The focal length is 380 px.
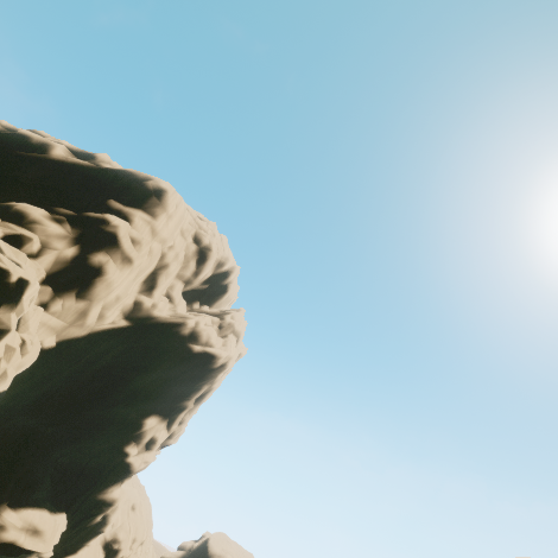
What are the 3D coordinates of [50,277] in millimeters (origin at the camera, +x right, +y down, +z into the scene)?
(-13523, -63, 22392)

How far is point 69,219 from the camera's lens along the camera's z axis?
77.7 feet

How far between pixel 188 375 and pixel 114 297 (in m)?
11.4

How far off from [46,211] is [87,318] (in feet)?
24.4

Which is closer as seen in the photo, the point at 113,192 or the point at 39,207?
the point at 39,207

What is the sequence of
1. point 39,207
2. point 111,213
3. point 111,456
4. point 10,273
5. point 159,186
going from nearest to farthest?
point 10,273 < point 39,207 < point 111,213 < point 159,186 < point 111,456

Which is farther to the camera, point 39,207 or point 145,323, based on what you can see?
point 145,323

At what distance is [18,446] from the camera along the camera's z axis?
93.9 feet

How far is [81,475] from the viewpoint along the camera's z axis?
106 ft

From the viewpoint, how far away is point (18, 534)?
26737mm

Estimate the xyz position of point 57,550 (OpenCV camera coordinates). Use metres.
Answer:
(-20.89, 25.61, 34.94)

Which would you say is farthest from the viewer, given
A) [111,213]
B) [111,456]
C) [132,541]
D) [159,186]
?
[132,541]

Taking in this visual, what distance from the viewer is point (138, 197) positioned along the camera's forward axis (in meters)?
28.5

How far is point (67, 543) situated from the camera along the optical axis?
34475mm

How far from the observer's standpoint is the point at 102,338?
28.4 m

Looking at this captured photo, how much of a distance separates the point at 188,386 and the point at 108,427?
752cm

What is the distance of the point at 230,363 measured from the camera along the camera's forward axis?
37491 mm

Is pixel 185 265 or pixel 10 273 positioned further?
pixel 185 265

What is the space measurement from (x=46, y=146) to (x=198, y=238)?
44.3 feet

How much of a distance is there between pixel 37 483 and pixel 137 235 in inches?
820

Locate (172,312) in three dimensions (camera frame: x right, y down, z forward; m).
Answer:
(-9.42, 3.05, 33.41)

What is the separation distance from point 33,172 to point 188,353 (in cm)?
1746

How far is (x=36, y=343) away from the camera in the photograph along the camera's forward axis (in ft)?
69.5
